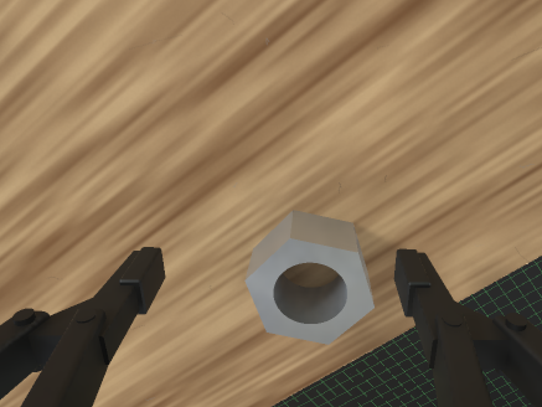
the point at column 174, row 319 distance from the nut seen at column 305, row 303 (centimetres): 5.7
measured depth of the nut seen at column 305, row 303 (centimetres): 15.8
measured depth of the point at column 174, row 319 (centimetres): 17.9
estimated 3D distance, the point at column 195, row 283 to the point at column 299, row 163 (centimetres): 6.5
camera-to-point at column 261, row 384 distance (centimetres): 19.0
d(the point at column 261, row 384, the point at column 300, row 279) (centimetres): 5.7
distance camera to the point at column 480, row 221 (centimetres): 14.7
